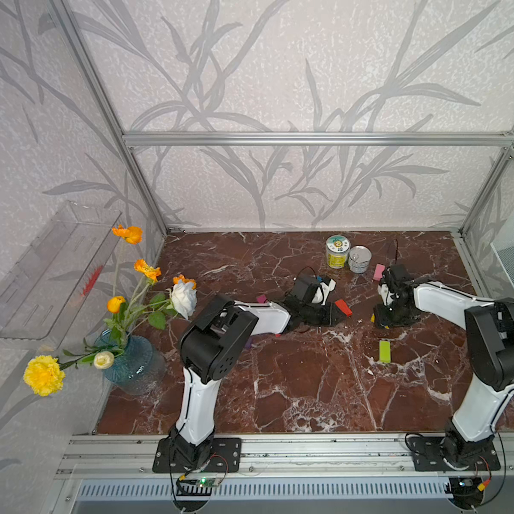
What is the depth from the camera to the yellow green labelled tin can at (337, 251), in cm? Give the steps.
Physical span ≈ 12.6 cm
Opposite edges: (337, 233), (337, 269)
Apparent span = 269 - 233 = 36 px
Focal length ≈ 320 px
Distance = focal length · physical span / apparent span = 320 · 12.6 / 36 = 112.0 cm
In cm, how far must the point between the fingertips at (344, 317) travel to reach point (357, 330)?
6.4
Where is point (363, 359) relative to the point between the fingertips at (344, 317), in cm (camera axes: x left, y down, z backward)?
-4.8, 11.4, 3.9
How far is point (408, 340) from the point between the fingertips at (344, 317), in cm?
20.4
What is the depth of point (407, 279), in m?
0.805
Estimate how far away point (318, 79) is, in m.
0.854
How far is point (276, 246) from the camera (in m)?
1.186
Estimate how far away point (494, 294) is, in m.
1.103
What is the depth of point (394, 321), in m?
0.868
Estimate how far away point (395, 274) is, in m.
0.809
